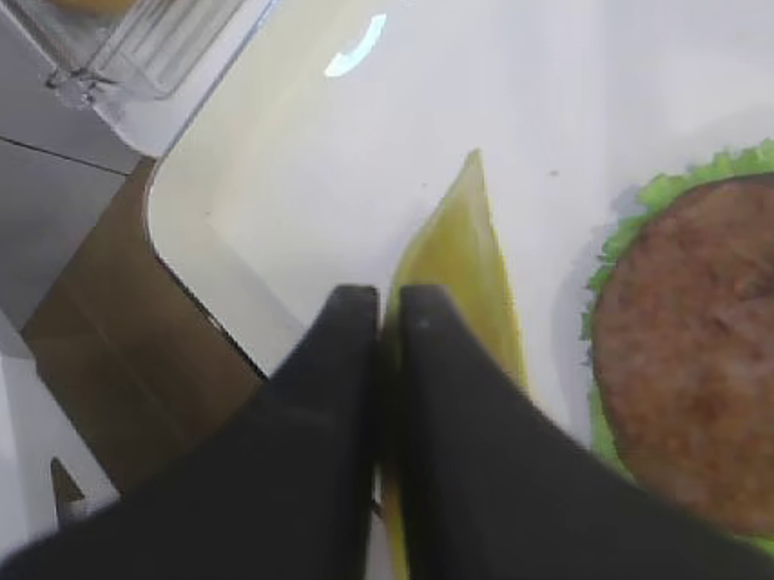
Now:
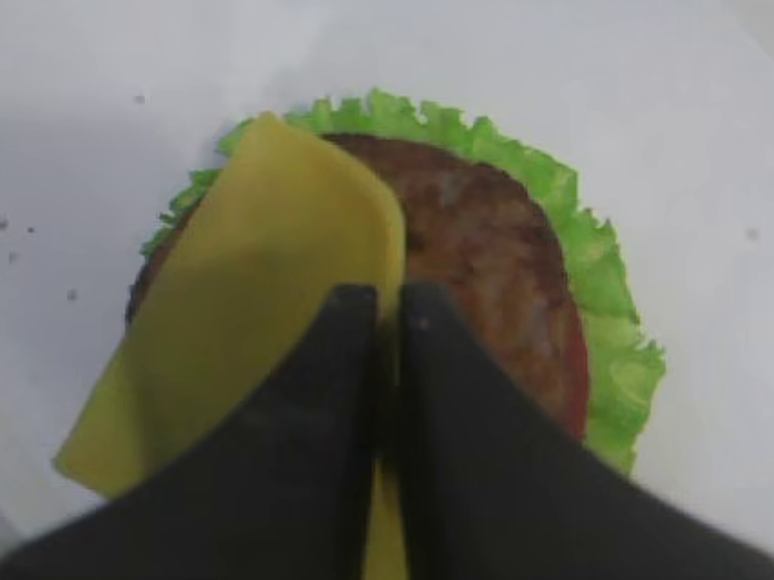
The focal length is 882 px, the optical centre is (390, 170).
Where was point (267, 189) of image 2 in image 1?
[697, 222]
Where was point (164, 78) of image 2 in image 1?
[571, 156]
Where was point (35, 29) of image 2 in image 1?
[465, 131]
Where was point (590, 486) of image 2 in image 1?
on the gripper
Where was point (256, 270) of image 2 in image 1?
[697, 286]
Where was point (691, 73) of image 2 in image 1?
out of view
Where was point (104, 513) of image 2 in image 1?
on the gripper
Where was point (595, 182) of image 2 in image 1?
out of view
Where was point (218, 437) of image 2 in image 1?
on the gripper
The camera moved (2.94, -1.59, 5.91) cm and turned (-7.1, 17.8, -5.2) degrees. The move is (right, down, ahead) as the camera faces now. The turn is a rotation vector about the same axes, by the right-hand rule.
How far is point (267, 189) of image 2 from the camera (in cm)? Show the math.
Same point in image 1: (697, 222)
Lens distortion: small
With the camera's turn undone = (697, 222) rotated by (7.1, -17.8, 5.2) degrees = (411, 126)
Parallax in x = 411 − 267 = 144 px
Pixels from centre = 411 − 390 = 21 px
Depth = (focal length × move right − pixels from centre × move ahead) / parallax = (882 × 2.94 − 21 × 5.91) / 144 = (2593.08 − 124.11) / 144 = 2468.97 / 144 = 17.1 cm
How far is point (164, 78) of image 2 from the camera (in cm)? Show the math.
Same point in image 1: (571, 156)
Lens distortion: small
With the camera's turn undone = (571, 156) rotated by (7.1, -17.8, 5.2) degrees = (300, 50)
Parallax in x = 300 − 164 = 136 px
Pixels from centre = 300 − 390 = -90 px
Depth = (focal length × move right − pixels from centre × move ahead) / parallax = (882 × 2.94 − (-90) × 5.91) / 136 = (2593.08 − (-531.9)) / 136 = 3124.98 / 136 = 23.0 cm
